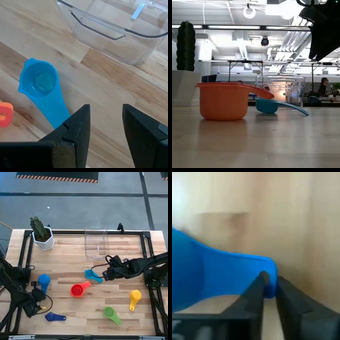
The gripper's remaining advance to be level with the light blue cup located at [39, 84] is 14.7cm.
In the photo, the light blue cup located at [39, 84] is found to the left of the gripper.
